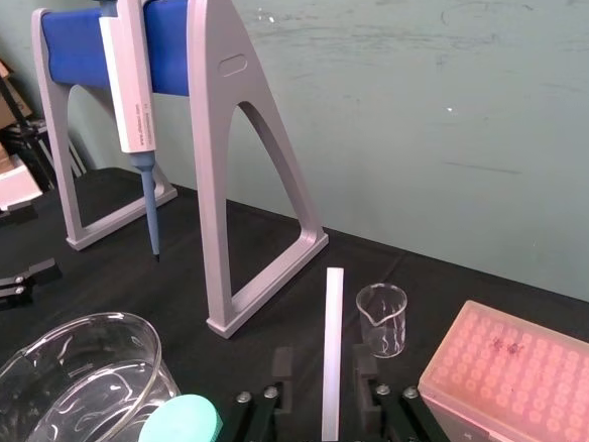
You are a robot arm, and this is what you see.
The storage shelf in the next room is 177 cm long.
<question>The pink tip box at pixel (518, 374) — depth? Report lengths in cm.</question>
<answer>Around 24.2 cm</answer>
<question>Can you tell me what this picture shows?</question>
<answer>A lab-style tabletop with a pipette hanging on a stand, glass containers, a pink-lidded box and a pale strip upright between the gripper's dark jaws, all in front of a grey-green wall.</answer>
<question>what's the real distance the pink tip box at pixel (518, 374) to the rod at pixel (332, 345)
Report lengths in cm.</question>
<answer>Around 14.8 cm</answer>
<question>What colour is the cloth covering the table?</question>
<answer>Black</answer>
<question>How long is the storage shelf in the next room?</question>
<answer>177 cm</answer>
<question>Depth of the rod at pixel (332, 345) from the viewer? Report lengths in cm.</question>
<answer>Around 17.0 cm</answer>
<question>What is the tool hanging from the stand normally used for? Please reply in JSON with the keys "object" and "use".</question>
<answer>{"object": "pipette", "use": "measuring and transferring small volumes of liquid"}</answer>
